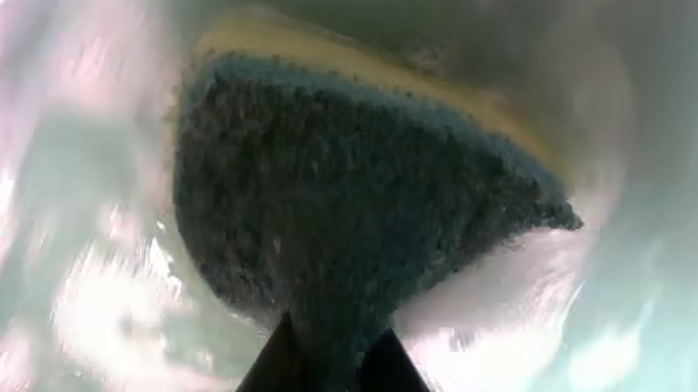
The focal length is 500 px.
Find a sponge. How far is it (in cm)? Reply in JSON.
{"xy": [362, 176], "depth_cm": 7.3}
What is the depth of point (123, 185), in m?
0.089
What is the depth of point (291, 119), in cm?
7.3
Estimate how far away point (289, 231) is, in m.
0.074
